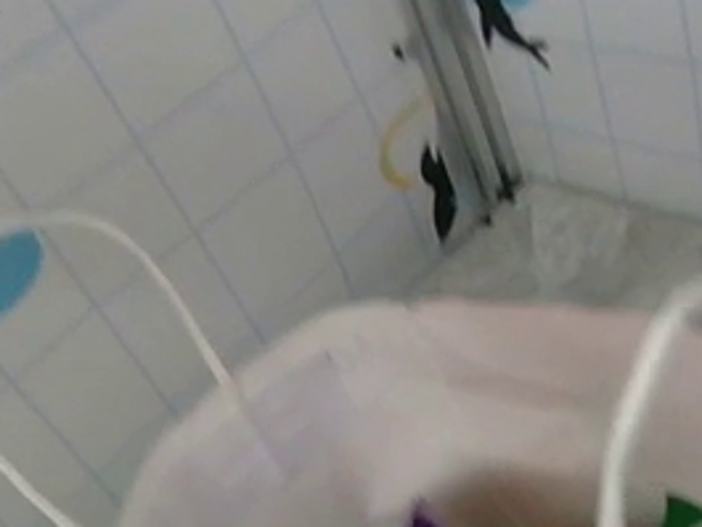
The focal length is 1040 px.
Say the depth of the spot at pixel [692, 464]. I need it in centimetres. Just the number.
35.4
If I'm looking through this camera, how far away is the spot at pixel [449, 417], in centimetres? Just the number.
37.7
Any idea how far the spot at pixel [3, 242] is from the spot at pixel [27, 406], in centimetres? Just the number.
11.2
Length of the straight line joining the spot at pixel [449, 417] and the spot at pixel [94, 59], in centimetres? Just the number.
35.9
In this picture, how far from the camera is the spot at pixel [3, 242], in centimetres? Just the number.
61.6
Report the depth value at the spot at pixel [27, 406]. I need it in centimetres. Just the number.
65.6
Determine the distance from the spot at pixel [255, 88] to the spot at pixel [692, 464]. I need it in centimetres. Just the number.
43.7
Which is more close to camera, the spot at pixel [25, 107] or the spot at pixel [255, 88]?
spot at pixel [25, 107]
